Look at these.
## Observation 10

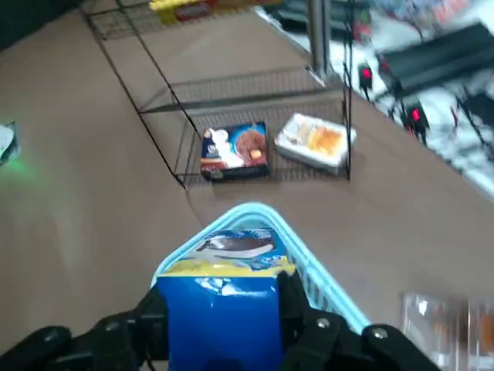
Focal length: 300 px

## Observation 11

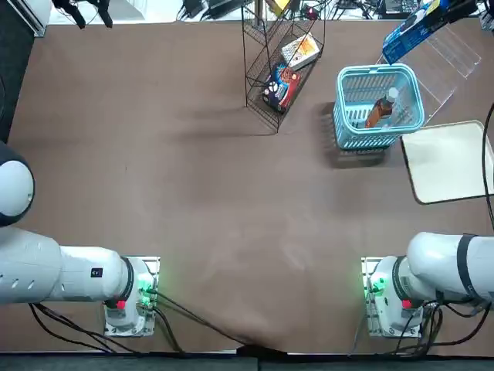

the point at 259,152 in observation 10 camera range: 68.7 cm
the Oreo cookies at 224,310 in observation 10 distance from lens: 11.6 cm
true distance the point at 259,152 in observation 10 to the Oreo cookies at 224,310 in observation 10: 58.6 cm
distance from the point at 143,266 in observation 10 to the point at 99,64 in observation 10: 93.9 cm
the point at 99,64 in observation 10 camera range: 120.5 cm
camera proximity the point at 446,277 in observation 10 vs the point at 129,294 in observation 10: the point at 446,277 in observation 10
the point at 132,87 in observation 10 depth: 106.3 cm
